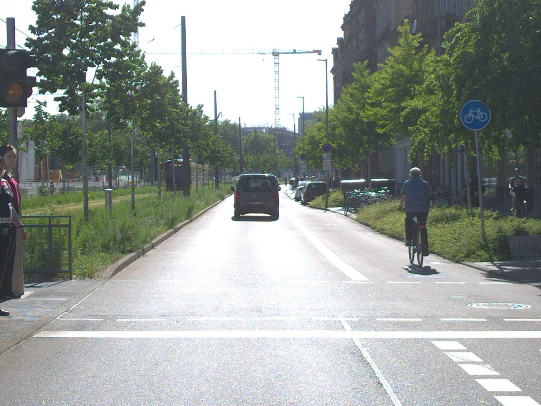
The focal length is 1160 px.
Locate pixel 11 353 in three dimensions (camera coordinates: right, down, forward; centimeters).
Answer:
(-227, 131, 1016)

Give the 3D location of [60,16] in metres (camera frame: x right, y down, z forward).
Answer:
(-4.40, -3.89, 24.26)

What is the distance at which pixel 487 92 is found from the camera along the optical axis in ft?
76.7

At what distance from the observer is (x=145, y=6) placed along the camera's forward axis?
80.4 feet

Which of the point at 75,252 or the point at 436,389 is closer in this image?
the point at 436,389

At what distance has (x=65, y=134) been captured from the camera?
74.3 meters

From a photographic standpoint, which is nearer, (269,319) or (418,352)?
(418,352)

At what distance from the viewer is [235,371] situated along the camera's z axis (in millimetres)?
9254

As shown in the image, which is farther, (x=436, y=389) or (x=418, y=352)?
(x=418, y=352)

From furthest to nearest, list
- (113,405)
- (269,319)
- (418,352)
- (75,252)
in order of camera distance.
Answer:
(75,252)
(269,319)
(418,352)
(113,405)

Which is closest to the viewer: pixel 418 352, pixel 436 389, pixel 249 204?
pixel 436 389

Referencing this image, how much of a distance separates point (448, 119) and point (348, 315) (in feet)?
74.6

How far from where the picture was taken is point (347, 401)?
26.3ft

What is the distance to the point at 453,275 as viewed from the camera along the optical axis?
1921cm

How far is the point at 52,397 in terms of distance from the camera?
811cm

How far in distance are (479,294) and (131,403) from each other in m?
8.73

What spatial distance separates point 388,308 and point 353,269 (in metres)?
6.32

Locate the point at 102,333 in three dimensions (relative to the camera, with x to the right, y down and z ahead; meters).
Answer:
(-1.67, 1.29, 11.56)

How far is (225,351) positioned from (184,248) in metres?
15.2

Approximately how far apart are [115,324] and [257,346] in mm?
2275

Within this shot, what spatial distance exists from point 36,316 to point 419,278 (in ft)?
24.9

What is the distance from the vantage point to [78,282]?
16938mm

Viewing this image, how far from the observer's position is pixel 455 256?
23.7m
